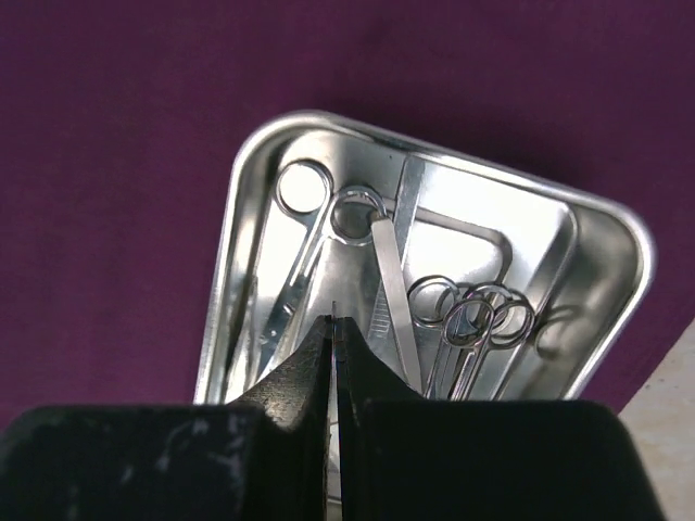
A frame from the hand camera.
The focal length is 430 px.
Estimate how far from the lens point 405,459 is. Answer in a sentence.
The distance between the lens and point 405,459 is 0.031 meters.
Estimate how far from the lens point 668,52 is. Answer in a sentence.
The distance between the lens and point 668,52 is 0.167 meters.
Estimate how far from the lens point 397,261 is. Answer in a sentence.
The distance between the lens and point 397,261 is 0.201 meters.
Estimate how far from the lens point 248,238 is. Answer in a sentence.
The distance between the lens and point 248,238 is 0.197 meters.
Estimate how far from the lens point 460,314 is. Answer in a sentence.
The distance between the lens and point 460,314 is 0.214 meters.
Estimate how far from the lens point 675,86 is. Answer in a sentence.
The distance between the lens and point 675,86 is 0.172 meters.
